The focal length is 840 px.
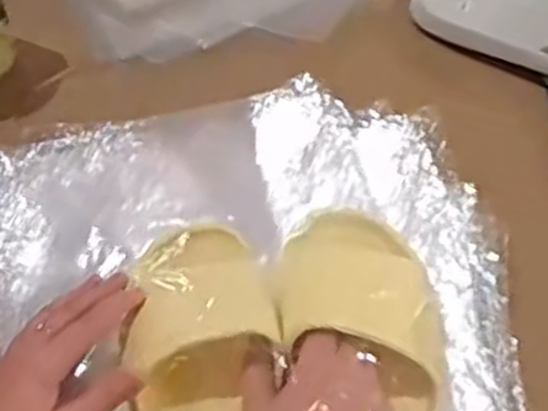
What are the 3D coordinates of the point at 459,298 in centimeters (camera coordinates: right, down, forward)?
(13.0, 6.5, 62.7)

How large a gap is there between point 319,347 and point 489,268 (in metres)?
0.17

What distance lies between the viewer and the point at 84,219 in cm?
63.3

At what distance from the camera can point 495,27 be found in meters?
0.82

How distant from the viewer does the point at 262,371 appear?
546mm

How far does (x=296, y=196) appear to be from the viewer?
0.67 metres

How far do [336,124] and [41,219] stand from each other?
24.3 cm

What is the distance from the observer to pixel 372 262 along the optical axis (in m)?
0.61

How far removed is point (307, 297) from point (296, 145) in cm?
14.3

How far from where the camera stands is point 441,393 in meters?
0.57

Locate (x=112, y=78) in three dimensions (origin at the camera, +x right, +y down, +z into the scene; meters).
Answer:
(-0.151, -0.120, 0.777)

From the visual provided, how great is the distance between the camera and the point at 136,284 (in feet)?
1.92

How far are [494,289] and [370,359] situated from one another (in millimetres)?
146

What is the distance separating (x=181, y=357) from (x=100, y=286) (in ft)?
0.32

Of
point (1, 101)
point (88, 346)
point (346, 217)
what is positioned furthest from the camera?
point (1, 101)

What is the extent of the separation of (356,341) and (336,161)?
0.18m

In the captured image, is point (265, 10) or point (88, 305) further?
point (265, 10)

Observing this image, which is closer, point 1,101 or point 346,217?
point 346,217

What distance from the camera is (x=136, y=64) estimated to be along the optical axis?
784mm

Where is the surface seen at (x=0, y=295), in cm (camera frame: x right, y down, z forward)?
(-19.9, 6.7, 60.1)

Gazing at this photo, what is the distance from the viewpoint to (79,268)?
617 mm

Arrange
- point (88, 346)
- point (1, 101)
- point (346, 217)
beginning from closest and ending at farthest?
point (88, 346) < point (346, 217) < point (1, 101)

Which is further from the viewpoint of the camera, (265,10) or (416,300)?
(265,10)
